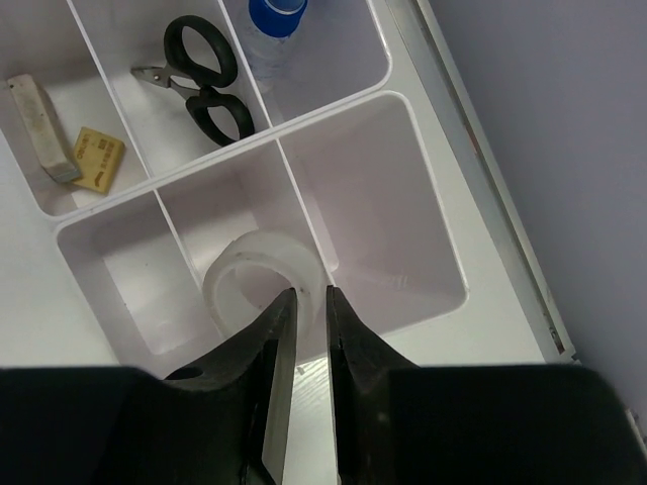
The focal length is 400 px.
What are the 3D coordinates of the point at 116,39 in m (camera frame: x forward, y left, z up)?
(0.223, 0.118, 0.116)

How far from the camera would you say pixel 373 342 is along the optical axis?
0.094 metres

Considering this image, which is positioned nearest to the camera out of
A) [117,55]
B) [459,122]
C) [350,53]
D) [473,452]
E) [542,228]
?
[473,452]

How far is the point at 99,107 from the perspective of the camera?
0.232m

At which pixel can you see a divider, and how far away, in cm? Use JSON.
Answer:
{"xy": [297, 204], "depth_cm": 16.5}

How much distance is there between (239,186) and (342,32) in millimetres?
126

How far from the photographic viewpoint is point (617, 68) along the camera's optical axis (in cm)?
25.2

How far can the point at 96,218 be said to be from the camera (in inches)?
6.84

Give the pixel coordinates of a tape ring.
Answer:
(253,277)

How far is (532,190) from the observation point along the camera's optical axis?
1.163 ft

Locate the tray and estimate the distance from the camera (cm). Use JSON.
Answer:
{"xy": [385, 203], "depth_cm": 19.1}

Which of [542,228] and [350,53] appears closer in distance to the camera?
[350,53]

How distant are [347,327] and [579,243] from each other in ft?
1.056

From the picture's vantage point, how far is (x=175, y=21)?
0.549 feet

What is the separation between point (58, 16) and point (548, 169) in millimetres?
348

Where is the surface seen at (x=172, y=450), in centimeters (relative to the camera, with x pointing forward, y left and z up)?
(4.1, 1.6, -2.1)

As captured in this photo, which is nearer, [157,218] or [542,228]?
[157,218]

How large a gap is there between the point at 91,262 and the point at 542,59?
12.94 inches

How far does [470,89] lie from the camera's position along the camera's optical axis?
343mm

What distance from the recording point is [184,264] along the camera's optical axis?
0.251 m
